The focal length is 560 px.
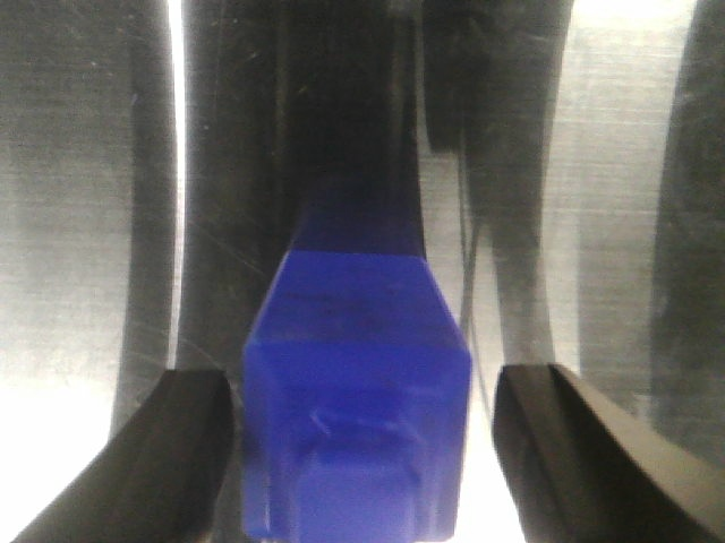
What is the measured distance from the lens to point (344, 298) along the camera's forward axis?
0.138 meters

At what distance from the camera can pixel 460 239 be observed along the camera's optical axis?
179mm

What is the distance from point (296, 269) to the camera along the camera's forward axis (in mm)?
159

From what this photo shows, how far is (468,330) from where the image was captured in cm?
18.6

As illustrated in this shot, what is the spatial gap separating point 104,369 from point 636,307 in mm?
177

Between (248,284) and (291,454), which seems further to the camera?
(248,284)

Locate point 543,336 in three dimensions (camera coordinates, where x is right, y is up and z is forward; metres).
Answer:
(0.061, -0.028, 0.187)

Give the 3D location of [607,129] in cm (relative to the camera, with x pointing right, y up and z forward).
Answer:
(7.5, 3.7, 17.0)

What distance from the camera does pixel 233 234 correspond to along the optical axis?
0.586 feet

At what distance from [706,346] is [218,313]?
161mm

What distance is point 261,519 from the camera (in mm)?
114

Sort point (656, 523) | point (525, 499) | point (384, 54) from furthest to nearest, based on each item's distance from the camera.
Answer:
1. point (384, 54)
2. point (525, 499)
3. point (656, 523)

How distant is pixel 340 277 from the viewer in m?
0.154

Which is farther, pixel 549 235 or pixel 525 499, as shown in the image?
pixel 549 235

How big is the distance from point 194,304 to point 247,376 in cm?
7.8

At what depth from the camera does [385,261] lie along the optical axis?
0.173 meters

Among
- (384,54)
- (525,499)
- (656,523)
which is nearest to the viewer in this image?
(656,523)

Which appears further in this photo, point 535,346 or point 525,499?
point 535,346

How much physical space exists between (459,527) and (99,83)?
0.193m

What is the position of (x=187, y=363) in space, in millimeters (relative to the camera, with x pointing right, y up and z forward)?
(-58, -38, 189)

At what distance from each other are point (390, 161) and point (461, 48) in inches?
1.52

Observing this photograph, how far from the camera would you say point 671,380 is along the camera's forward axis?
0.189 m
